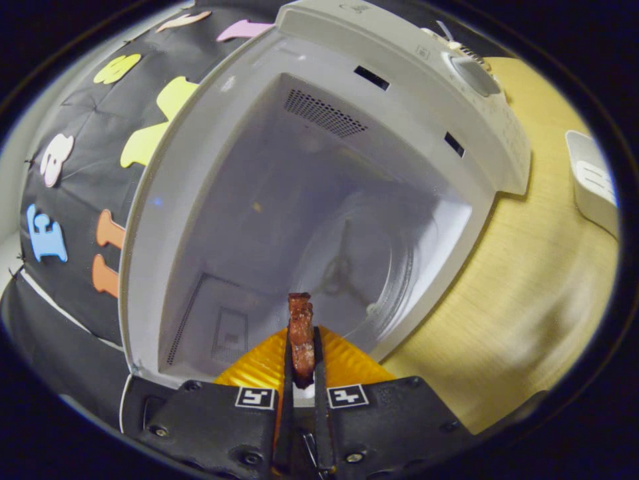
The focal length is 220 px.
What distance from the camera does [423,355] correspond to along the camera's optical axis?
16.9 centimetres

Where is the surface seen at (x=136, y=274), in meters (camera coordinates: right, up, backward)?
(-0.101, -0.022, -0.085)

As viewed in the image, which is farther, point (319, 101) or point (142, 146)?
point (142, 146)

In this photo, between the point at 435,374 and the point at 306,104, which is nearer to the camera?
the point at 306,104

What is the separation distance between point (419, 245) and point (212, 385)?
205 mm

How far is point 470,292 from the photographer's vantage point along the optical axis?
163 millimetres

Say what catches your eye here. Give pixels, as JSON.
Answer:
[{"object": "glass turntable", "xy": [358, 267]}]

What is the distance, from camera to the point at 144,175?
0.236 ft

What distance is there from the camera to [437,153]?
0.124 meters

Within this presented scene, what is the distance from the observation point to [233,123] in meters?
0.080

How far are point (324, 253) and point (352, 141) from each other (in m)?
0.210

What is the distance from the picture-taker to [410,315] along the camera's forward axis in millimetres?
174

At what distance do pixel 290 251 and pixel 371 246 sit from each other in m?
0.175

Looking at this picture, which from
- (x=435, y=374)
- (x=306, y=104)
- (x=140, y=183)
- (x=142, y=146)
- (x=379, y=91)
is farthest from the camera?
(x=142, y=146)

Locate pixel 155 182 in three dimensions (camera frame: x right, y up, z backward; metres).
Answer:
(-0.076, 0.032, -0.075)

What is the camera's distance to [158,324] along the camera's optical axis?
0.327 feet

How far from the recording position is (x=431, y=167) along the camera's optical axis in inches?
5.35

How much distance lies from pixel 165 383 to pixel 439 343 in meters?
0.258
